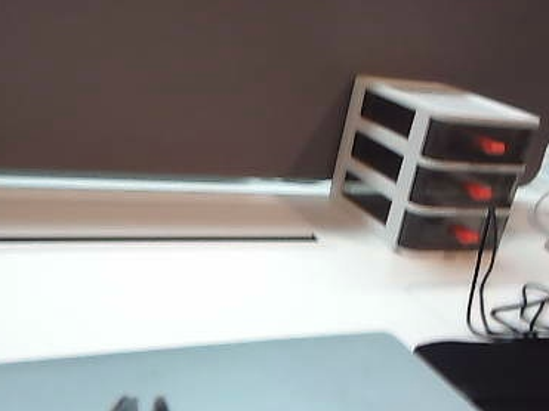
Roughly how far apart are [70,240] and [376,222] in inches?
13.28

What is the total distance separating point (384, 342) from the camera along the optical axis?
1.634 ft

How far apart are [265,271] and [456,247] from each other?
0.231 m

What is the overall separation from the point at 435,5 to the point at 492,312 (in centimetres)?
36.4

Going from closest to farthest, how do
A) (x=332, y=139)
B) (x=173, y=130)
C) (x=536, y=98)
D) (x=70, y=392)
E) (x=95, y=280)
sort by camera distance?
1. (x=70, y=392)
2. (x=95, y=280)
3. (x=173, y=130)
4. (x=332, y=139)
5. (x=536, y=98)

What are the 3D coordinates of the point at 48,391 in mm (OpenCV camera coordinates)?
(-124, 102, 367)

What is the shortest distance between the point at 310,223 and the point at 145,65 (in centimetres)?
24.9

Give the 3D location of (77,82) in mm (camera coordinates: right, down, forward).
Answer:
(-199, -125, 658)

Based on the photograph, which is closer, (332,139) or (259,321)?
(259,321)

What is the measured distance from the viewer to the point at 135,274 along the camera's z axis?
21.97 inches

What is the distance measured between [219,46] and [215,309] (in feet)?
0.998

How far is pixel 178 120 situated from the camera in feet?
2.367

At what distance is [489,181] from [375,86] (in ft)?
0.517

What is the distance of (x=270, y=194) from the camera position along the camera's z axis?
81.8cm

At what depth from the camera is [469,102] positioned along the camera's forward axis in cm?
75.0

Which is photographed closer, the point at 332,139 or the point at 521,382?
the point at 521,382

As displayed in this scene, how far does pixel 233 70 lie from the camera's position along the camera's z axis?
0.721m

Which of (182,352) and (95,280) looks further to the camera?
(95,280)

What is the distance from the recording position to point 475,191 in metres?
0.711

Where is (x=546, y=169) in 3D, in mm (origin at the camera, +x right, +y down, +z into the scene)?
(473, -66, 1233)

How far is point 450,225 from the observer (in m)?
0.719

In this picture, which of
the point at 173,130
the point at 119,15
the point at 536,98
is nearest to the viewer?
the point at 119,15

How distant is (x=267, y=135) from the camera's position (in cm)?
77.4
